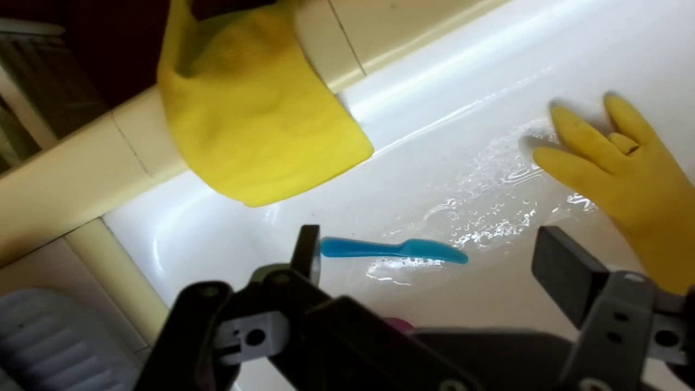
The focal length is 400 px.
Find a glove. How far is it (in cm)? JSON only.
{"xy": [621, 170], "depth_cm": 39.4}
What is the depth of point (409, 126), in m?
0.416
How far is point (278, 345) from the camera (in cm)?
11.6
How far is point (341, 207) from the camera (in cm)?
45.4
